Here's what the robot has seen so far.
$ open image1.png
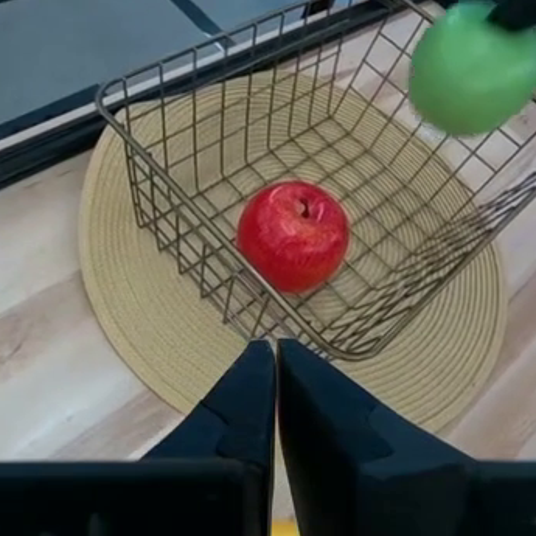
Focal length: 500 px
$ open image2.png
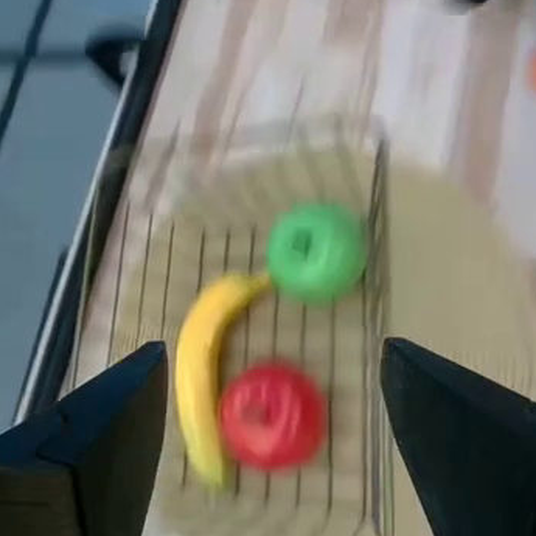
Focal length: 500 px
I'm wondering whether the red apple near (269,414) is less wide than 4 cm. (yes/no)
No.
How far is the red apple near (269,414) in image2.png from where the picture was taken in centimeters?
Approximately 35.2 cm.
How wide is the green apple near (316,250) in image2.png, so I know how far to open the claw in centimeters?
Approximately 7.5 cm.
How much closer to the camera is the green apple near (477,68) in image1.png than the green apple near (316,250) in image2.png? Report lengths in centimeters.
8.4 cm.
